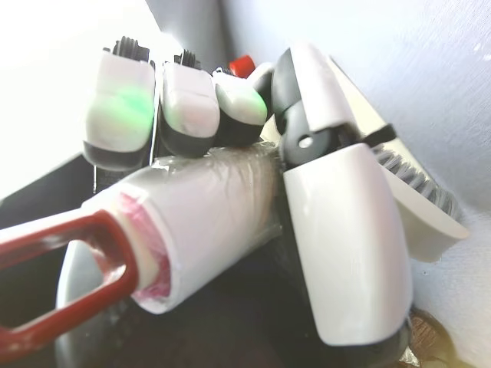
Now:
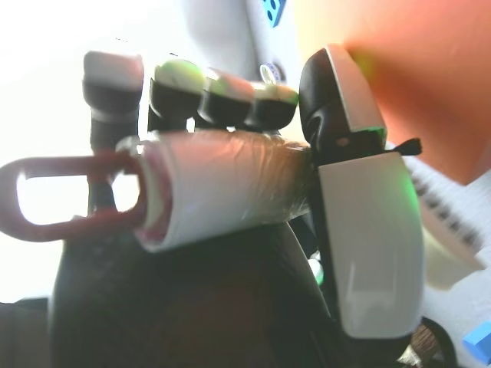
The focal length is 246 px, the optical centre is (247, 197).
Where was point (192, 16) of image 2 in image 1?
out of view
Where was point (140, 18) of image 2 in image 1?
out of view
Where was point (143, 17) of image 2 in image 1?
out of view
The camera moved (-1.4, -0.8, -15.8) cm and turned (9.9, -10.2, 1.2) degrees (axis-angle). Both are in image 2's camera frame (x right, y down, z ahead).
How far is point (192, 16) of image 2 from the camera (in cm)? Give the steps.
In image 1: out of view, so can't triangulate
Depth by eye ≈ 43.5 cm
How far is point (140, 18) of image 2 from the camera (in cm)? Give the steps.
In image 1: out of view, so can't triangulate
Depth by eye ≈ 41.1 cm
